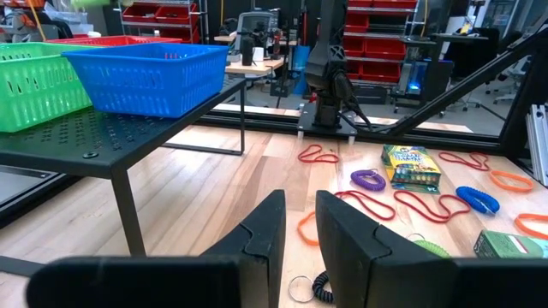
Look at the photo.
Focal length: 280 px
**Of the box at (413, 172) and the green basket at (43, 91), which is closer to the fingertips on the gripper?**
green basket

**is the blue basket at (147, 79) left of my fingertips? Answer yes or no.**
Yes.

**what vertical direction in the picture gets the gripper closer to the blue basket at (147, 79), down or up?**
up

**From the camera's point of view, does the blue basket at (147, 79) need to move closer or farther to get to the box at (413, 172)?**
farther

